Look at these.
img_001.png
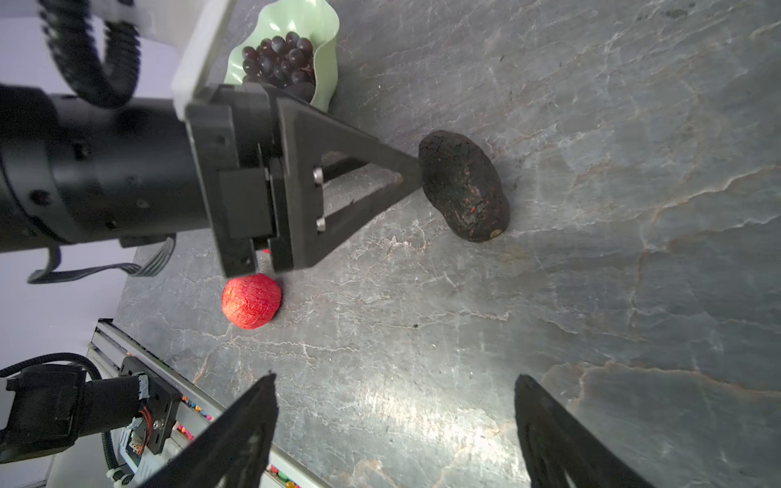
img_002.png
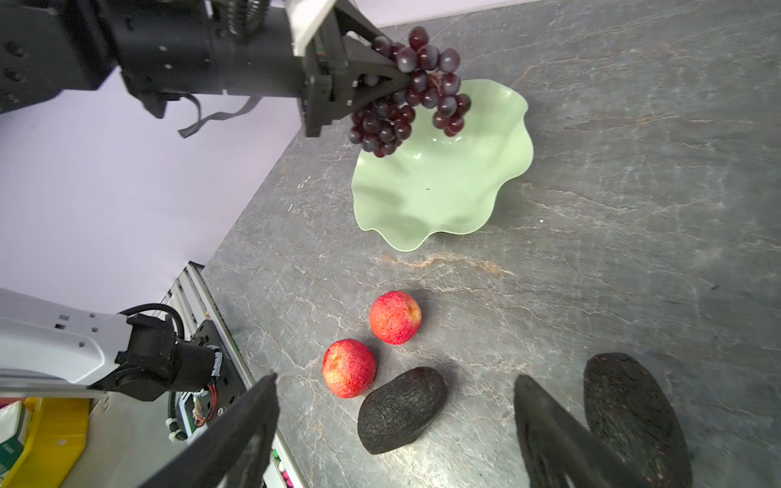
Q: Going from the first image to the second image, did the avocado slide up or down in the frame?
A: down
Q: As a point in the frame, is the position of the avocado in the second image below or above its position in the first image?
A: below
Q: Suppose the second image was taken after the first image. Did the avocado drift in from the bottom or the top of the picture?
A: the top
